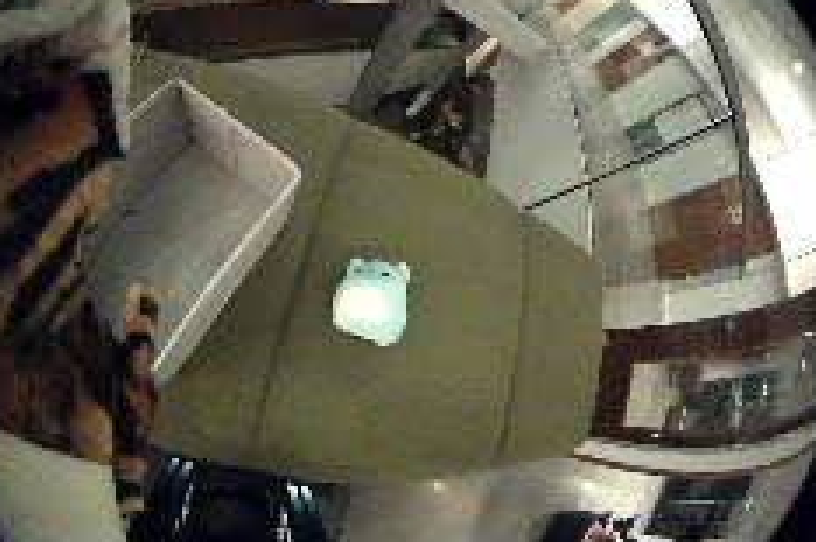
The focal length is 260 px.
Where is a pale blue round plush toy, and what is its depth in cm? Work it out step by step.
Location: (372, 295)
Edge pixels: (334, 298), (403, 304)
Size in the image = sqrt((403 - 334)^2 + (304 - 298)^2) = 69 px
True size ≈ 10.4 cm
Depth = focal length * true size / size in the image = 260 * 10.4 / 69 = 39.2 cm
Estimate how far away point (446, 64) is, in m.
4.507
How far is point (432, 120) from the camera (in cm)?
437.6
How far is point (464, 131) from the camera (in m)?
4.324
